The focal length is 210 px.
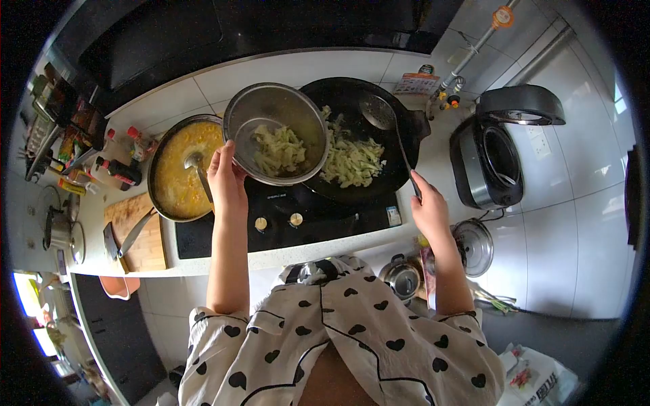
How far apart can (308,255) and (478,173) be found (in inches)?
23.55

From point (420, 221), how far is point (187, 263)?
0.67 m

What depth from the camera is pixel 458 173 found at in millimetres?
643

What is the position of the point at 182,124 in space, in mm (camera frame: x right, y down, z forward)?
(-424, -223, 505)

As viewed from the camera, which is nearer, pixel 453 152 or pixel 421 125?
pixel 421 125

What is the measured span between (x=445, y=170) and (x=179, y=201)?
3.014 ft

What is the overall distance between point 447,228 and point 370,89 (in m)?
0.44

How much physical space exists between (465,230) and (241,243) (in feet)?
3.75

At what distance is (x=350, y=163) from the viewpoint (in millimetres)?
548

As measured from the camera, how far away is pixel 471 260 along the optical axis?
0.87 meters

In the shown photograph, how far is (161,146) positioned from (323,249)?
0.59 metres

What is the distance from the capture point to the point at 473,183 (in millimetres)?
549

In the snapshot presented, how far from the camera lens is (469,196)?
601mm

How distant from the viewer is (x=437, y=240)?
311 mm

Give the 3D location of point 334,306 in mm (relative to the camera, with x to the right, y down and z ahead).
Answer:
(23, 178, 307)

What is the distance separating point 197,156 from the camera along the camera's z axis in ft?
1.63

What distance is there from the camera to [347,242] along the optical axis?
0.62 m

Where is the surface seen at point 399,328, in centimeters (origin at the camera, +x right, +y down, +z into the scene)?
(10.2, 17.0, 21.7)

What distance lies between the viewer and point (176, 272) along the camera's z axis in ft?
1.75
